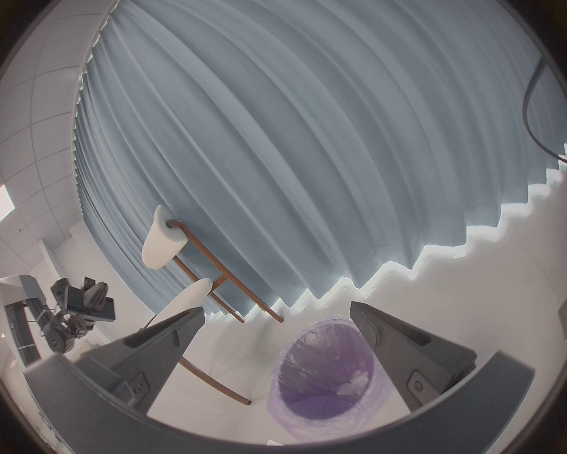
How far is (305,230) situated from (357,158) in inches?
13.55

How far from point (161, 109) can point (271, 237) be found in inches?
32.58

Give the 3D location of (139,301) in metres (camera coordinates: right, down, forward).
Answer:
(-2.943, 1.501, 2.333)

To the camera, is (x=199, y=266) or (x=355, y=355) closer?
(x=355, y=355)

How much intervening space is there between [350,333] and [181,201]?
2.912ft

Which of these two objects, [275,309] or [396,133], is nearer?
[396,133]

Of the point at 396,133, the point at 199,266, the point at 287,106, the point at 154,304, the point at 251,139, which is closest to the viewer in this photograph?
the point at 396,133

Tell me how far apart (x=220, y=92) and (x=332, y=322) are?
0.73 metres

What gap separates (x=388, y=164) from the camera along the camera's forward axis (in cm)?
41.9

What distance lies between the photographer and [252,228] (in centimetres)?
73.5

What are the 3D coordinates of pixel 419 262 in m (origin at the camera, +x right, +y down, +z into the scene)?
(0.586, 0.148, 0.548)

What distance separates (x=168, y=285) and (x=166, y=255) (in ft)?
2.92

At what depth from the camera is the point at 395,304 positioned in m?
0.49

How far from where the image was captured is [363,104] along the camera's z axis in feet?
1.25

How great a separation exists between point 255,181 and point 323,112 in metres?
0.33

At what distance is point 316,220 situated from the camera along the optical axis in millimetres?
540

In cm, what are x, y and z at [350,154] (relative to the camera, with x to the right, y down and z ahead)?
(21.0, -22.5, 45.0)

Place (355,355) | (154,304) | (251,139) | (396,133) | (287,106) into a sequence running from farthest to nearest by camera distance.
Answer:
(154,304) → (251,139) → (287,106) → (396,133) → (355,355)

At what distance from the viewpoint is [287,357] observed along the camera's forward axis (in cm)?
32.4

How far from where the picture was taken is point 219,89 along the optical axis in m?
0.39

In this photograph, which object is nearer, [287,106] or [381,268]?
[287,106]

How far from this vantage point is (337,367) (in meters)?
0.30

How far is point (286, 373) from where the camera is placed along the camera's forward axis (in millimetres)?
295
